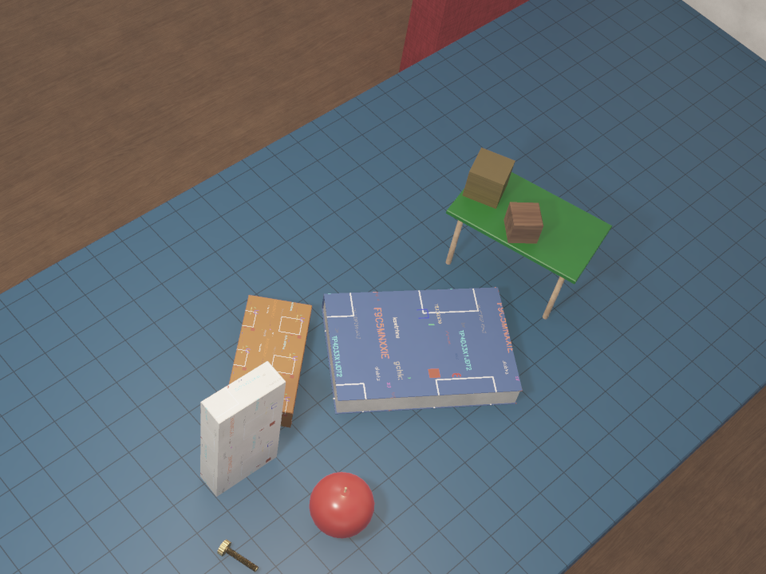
the box at <241, 427> depth value - 4.2 feet
distance camera to the block at <523, 222> - 4.9 feet
distance between the block at <523, 222> and the box at <241, 427> - 1.5 feet
the surface at <33, 369> depth value - 4.8 feet
